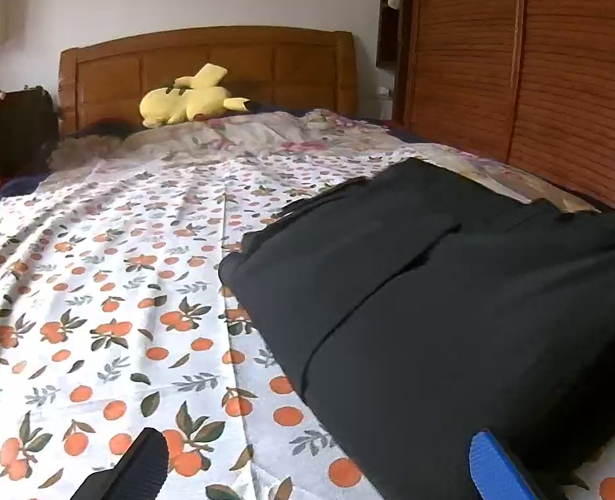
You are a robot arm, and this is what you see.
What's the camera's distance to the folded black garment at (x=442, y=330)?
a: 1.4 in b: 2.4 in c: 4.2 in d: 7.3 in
d
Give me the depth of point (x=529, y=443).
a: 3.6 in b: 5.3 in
b
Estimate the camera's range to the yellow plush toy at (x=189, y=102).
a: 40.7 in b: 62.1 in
b
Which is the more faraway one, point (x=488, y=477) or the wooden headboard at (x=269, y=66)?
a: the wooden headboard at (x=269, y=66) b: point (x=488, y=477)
a
